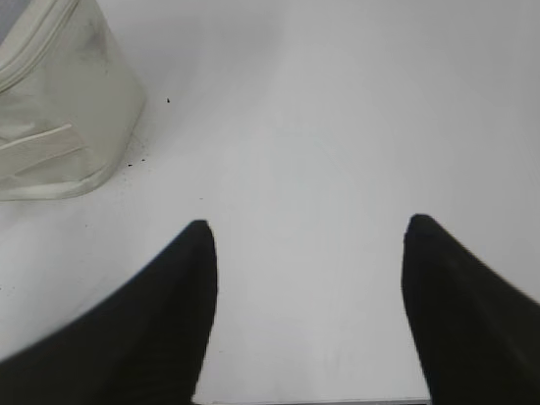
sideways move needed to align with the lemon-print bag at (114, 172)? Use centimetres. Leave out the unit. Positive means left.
Can't see any lemon-print bag
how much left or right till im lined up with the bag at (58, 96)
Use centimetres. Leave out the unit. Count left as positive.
16.0
